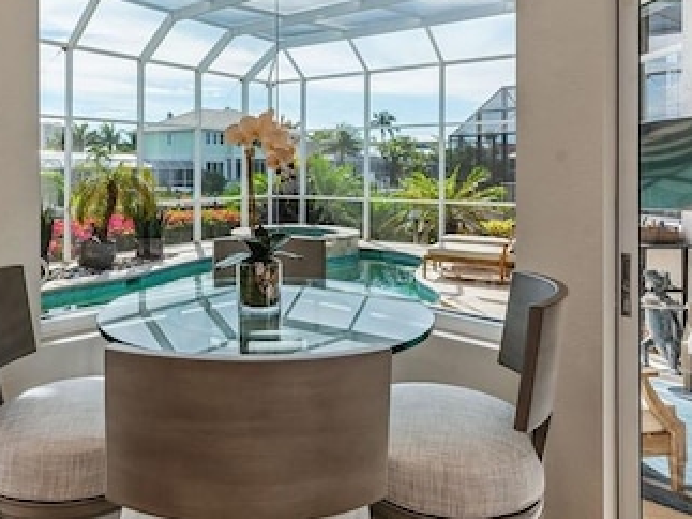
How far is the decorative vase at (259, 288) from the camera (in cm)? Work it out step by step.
Opposite edges: (257, 260), (257, 310)
Real size ≈ 15.4 cm
Size in pixels = 310 − 260 = 50 px
Focal length ≈ 620 px
Depth = focal length × real size ÷ size in pixels = 620 × 15.4 ÷ 50 = 191.0 cm
